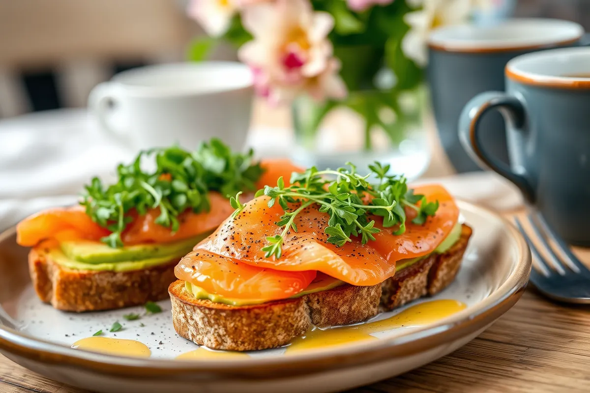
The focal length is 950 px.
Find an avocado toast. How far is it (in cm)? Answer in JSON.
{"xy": [317, 260], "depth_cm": 36.9}
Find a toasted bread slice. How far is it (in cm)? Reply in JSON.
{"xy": [308, 307], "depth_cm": 38.4}
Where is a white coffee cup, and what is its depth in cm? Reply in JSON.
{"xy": [176, 104], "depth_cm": 56.2}
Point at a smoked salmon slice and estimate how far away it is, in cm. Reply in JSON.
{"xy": [139, 225], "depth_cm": 42.8}
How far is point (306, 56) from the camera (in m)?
0.54
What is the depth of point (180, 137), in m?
0.57
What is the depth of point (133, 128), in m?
0.58
